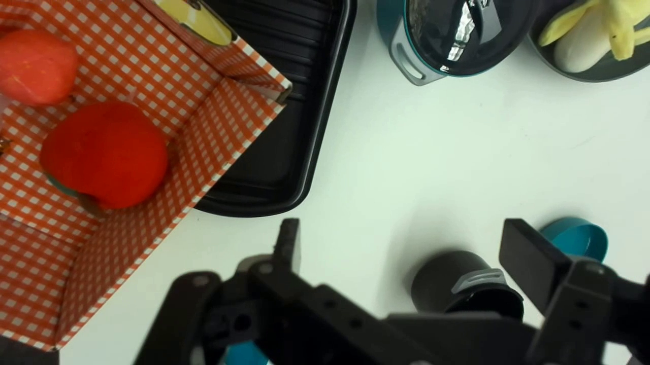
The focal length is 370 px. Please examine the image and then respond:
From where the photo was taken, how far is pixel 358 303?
51.0 cm

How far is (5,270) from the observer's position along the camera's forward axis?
11.70 inches

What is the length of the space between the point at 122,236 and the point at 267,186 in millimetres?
146

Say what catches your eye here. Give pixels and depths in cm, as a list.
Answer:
- blue pot [390, 23]: 32.4 cm
- lid [451, 38]: 29.9 cm

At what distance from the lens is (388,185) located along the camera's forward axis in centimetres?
44.2

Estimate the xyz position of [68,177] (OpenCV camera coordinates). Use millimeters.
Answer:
(-176, -4, 254)

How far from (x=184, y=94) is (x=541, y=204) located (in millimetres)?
471

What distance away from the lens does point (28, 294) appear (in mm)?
297

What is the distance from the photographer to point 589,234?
524 mm

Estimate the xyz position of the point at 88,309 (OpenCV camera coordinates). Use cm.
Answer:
(-17.5, 9.4, 27.4)

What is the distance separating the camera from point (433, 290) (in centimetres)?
43.9

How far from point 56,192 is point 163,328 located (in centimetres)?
31.6

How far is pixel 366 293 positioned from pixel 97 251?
12.87 inches

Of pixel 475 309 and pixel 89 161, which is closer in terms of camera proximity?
pixel 89 161

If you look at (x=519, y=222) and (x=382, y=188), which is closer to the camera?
(x=519, y=222)

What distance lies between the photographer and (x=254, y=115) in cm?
25.8

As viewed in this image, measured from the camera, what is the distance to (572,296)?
0.309 feet

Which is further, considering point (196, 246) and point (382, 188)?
point (382, 188)
